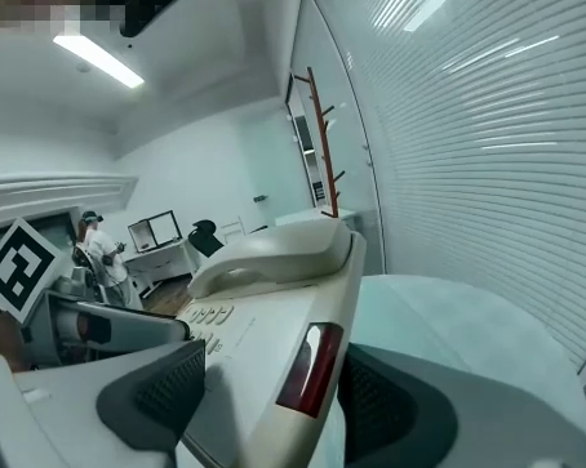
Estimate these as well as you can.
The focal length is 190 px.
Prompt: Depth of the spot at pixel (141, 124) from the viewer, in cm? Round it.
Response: 236

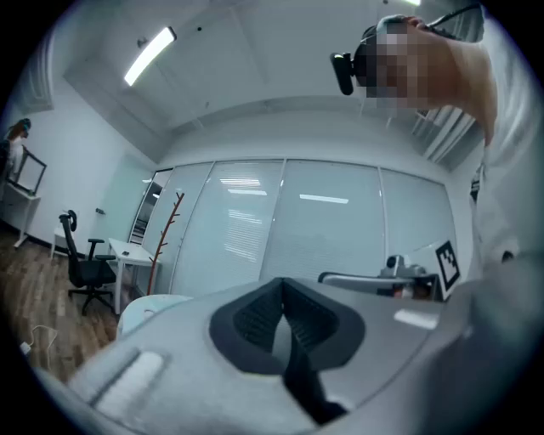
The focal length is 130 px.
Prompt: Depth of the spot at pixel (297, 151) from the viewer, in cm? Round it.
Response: 147

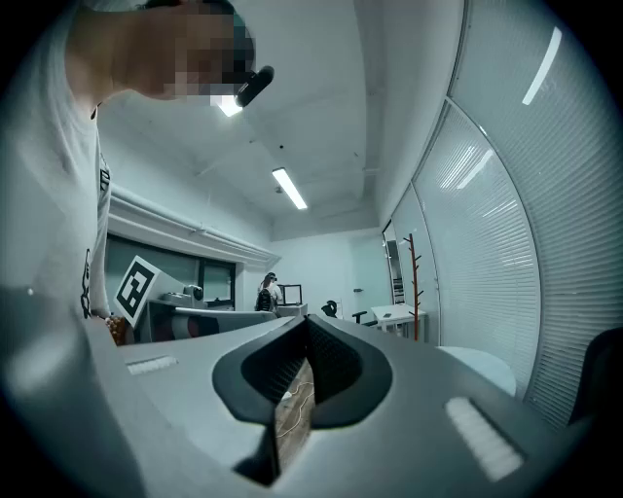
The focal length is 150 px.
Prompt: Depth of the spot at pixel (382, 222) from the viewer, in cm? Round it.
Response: 297

